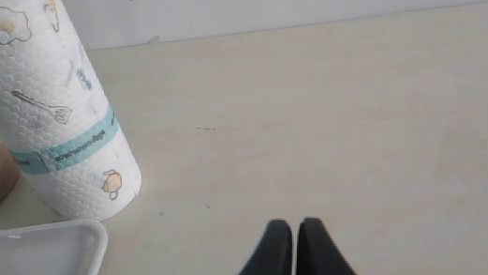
The Euclidean distance from the gripper fingertips to the paper towel roll at (56, 110) is twenty-eight centimetres.
